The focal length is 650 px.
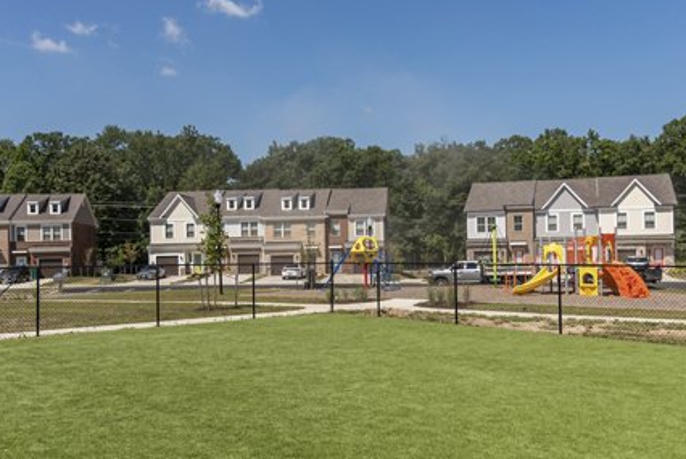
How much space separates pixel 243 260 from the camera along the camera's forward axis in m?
60.9

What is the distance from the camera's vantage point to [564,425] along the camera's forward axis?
277 inches

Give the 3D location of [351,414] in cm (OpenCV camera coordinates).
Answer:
(11, 218, 759)

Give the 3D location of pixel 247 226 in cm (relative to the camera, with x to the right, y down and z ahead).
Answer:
(-893, -28, 6067)

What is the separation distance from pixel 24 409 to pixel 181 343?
5845 mm

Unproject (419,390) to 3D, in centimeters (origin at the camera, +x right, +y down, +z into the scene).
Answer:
(105, 222, 888)

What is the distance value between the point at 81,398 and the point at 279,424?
312cm

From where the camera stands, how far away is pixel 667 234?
51.8 metres

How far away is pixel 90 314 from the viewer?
73.5ft

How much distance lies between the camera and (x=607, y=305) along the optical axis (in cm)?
2174

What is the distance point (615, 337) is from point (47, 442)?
11.8 m

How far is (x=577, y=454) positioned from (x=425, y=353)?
6135 millimetres

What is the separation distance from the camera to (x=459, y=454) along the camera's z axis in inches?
240

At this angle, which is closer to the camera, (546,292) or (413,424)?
(413,424)

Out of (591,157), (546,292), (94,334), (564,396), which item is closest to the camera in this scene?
(564,396)

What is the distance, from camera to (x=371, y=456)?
6.07 metres

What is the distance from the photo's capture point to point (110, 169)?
76.4 m

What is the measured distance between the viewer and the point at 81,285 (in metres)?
45.7

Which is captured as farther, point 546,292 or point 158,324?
point 546,292

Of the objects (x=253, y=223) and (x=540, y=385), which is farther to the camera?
(x=253, y=223)

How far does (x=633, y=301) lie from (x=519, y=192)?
34457 mm

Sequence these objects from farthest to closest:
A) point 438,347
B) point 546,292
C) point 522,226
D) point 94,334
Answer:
point 522,226 → point 546,292 → point 94,334 → point 438,347

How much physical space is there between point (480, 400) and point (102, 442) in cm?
453
